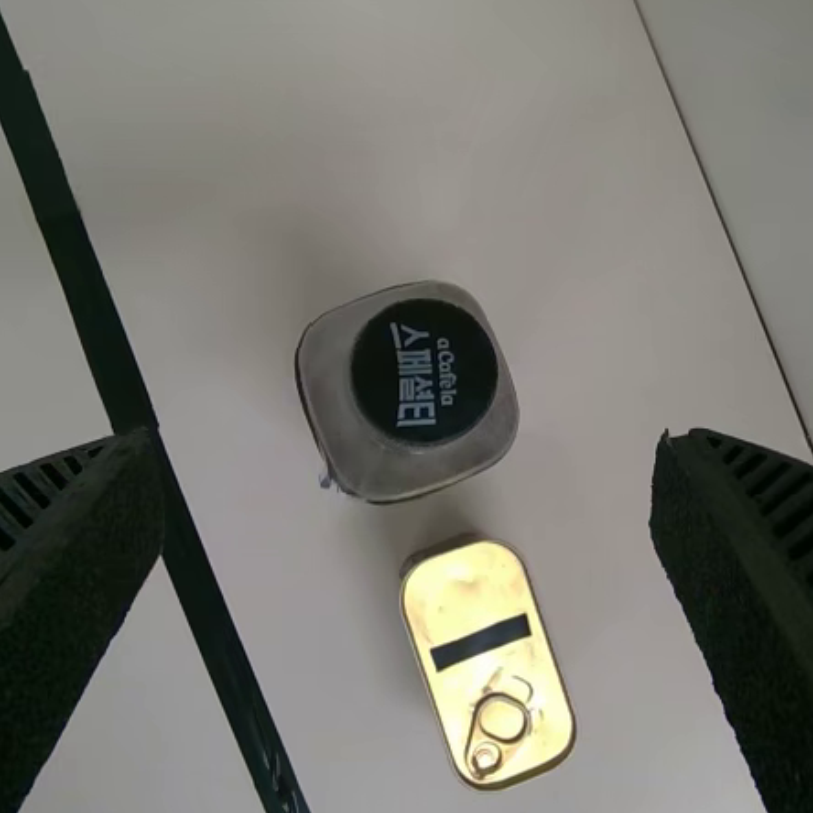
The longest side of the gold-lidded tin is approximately 10.2 centimeters.
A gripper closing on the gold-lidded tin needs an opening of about 5.4 centimeters.
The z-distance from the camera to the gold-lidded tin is 30.1 centimeters.
